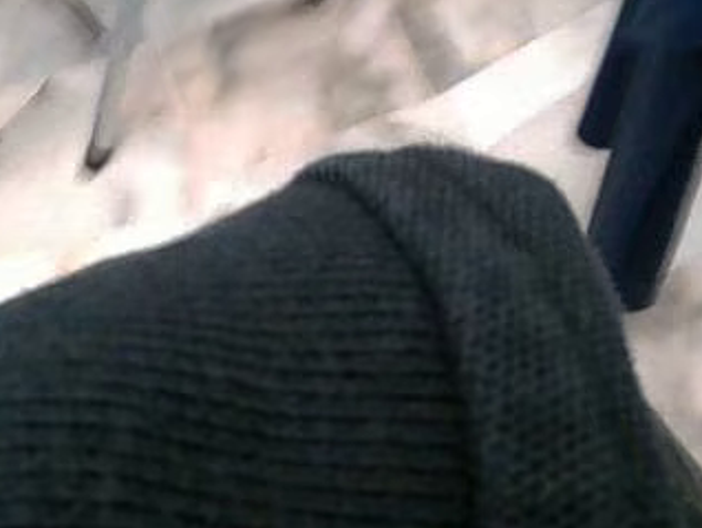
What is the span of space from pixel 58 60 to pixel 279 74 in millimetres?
315

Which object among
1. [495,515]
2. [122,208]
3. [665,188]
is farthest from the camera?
[122,208]

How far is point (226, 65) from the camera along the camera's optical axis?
1.236 m

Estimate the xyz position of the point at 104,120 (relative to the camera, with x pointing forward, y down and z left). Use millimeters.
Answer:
(1087, -172, 297)

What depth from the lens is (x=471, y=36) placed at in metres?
1.258

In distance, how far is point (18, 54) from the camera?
1.269 metres

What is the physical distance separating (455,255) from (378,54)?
1210mm

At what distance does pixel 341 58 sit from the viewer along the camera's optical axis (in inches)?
48.66

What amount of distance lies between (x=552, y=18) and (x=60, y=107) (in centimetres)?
68.0

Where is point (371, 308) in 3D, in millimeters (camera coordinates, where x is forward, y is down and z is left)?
(62, 3, -2)

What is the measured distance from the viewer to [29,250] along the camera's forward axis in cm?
104.1

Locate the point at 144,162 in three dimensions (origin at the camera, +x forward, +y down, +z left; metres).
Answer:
(1.125, -0.125, 0.258)

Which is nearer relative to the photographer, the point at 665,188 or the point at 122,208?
the point at 665,188

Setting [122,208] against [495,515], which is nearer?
[495,515]

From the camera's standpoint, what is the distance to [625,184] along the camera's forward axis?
0.721m

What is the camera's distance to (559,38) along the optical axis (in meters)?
1.250

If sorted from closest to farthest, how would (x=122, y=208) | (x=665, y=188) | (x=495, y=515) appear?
(x=495, y=515)
(x=665, y=188)
(x=122, y=208)

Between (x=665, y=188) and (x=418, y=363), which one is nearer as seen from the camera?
(x=418, y=363)

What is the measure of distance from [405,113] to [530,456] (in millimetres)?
1128

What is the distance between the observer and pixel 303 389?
0.059 m

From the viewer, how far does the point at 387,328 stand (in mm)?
61
